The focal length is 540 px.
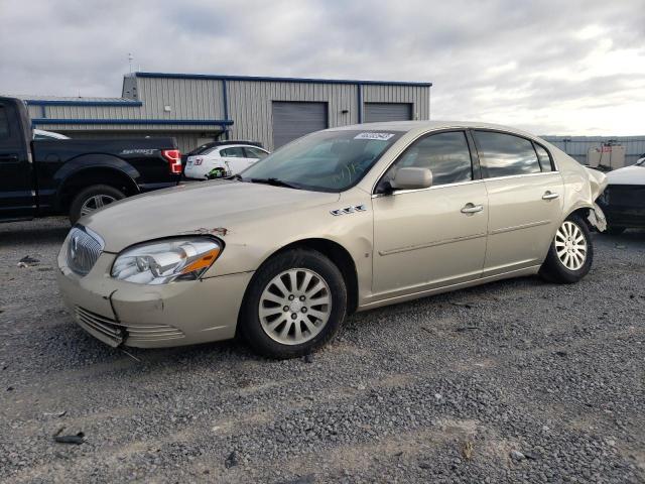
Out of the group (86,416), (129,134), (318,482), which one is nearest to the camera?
(318,482)

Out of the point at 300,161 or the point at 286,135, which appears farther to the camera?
the point at 286,135

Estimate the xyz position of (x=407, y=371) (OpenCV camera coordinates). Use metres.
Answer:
(0.51, 0.78, 3.23)

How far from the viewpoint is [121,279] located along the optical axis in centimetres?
297

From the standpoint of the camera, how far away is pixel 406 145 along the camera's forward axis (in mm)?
3973

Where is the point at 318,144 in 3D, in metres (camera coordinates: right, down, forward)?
(-0.03, -0.81, 4.49)

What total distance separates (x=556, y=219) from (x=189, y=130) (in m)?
20.8

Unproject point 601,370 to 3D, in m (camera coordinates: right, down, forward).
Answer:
(1.69, 0.78, 3.24)

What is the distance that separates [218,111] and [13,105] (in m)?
17.2

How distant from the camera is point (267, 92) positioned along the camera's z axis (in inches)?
960

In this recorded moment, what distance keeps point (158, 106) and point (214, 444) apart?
22.2 m

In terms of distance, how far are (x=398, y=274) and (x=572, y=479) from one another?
6.04 feet

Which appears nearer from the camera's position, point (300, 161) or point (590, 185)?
point (300, 161)

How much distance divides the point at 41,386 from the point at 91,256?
0.78 metres

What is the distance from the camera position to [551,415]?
2709mm

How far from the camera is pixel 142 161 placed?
303 inches

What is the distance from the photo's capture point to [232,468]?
2285 mm

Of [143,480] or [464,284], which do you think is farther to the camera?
[464,284]

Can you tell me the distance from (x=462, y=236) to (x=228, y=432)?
236 cm

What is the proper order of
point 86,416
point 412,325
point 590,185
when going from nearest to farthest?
point 86,416 < point 412,325 < point 590,185

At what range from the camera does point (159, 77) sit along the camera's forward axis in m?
22.4

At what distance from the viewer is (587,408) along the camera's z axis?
2777mm

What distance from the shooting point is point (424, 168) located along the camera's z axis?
3.72 metres
